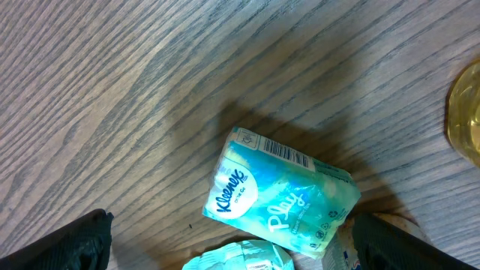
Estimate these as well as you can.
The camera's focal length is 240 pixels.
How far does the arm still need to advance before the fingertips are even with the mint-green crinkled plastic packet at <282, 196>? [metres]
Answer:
0.031 m ahead.
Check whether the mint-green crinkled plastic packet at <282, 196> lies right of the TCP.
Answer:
Yes
